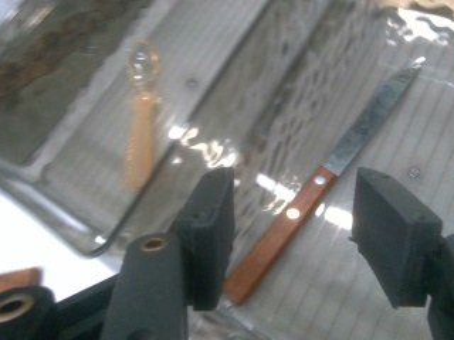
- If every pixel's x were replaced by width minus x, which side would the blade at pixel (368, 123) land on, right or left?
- left
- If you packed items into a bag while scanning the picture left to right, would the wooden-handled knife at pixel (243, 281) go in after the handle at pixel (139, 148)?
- yes
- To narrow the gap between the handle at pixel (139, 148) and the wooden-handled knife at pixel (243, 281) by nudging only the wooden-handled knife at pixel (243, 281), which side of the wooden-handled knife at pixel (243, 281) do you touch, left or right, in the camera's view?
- right
